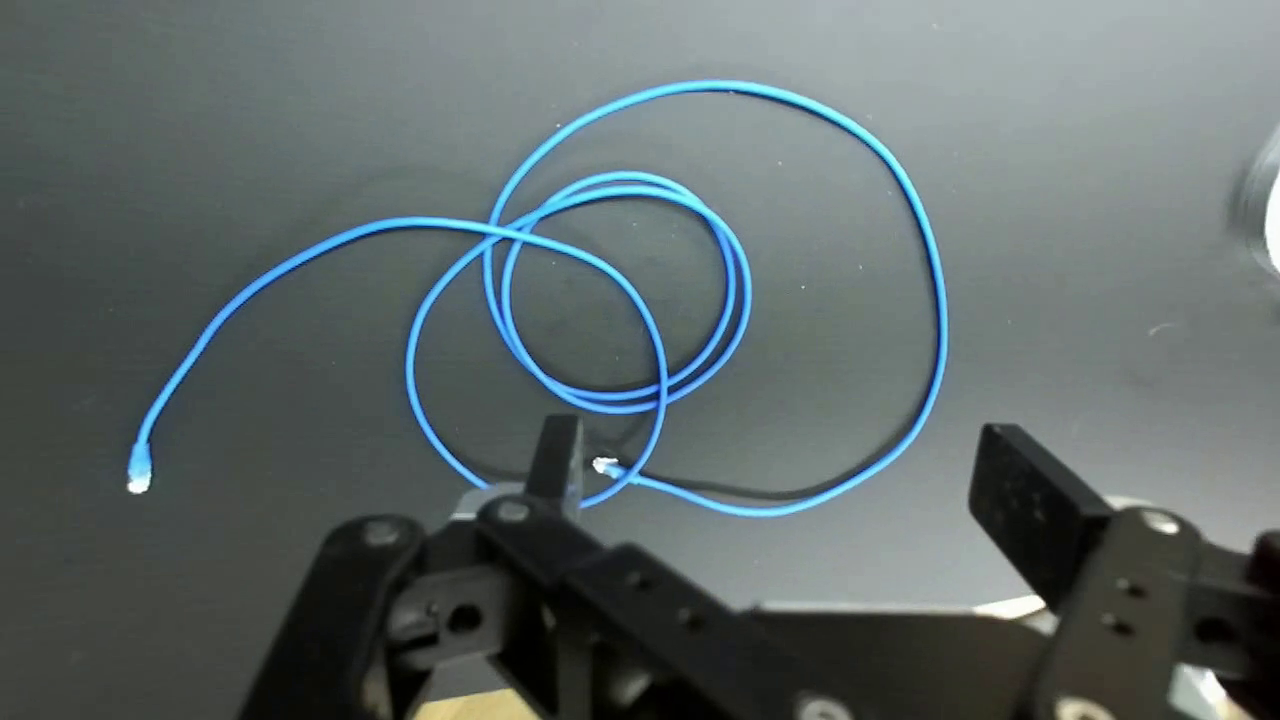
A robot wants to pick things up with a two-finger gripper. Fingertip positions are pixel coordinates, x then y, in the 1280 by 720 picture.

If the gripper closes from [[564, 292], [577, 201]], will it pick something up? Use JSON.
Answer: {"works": false, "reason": "finger_hits_object"}

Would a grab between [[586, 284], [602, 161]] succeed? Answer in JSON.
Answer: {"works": true}

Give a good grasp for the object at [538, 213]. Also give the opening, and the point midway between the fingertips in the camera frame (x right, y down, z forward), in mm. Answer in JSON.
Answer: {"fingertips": [[582, 274], [607, 168]], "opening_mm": 78, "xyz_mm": [-36, -101, 526]}

